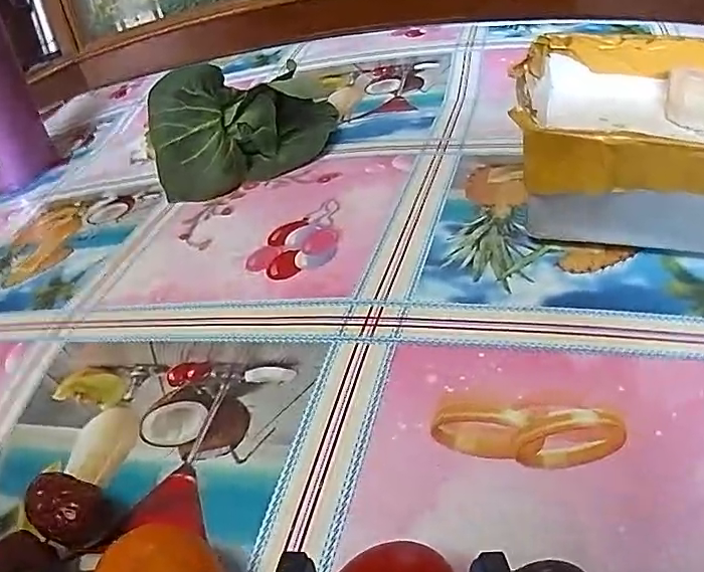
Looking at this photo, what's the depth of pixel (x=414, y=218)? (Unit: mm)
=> About 264mm.
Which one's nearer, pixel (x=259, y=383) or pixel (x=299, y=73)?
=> Pixel (x=259, y=383).
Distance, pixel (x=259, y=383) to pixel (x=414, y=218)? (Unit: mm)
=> About 106mm.
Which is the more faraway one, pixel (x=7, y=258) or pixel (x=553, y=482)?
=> Pixel (x=7, y=258).
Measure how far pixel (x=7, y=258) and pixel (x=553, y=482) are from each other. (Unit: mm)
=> About 341mm.
